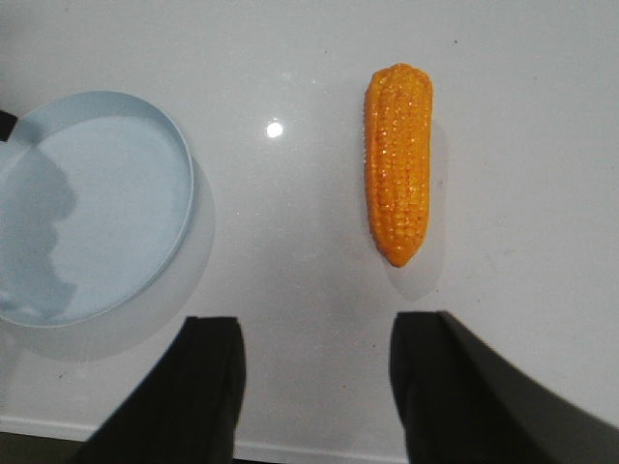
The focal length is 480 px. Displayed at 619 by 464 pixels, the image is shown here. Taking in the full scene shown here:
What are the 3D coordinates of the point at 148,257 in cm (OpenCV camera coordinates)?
(-11.4, 2.6, 34.4)

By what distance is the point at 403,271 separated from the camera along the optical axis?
313 mm

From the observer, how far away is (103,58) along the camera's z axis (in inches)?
16.41

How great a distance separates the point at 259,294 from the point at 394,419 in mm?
114

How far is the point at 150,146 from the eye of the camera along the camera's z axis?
37.7 cm

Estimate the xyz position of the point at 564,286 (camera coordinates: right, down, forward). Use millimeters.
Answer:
(158, 40, 295)

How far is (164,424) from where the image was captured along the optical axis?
0.07 m

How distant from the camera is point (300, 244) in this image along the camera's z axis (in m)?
0.33

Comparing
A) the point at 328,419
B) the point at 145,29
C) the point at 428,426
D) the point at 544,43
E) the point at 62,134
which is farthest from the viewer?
the point at 145,29

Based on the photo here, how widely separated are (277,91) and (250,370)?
0.21 meters

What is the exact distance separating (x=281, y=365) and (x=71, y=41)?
0.34 m

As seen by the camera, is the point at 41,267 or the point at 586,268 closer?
the point at 586,268

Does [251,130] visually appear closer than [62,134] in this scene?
Yes

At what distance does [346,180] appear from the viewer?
0.34 m

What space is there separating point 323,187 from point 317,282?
0.230ft

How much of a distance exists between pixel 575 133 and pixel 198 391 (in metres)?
0.33

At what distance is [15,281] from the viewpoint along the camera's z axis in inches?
13.95

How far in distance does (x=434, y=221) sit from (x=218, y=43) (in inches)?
9.24

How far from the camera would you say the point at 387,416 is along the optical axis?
0.28 meters

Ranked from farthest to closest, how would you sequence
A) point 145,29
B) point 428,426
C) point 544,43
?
point 145,29 → point 544,43 → point 428,426

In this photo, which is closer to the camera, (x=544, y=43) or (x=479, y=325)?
(x=479, y=325)

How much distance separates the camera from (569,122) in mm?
330

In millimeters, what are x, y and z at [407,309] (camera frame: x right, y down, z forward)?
(64, 56, 302)
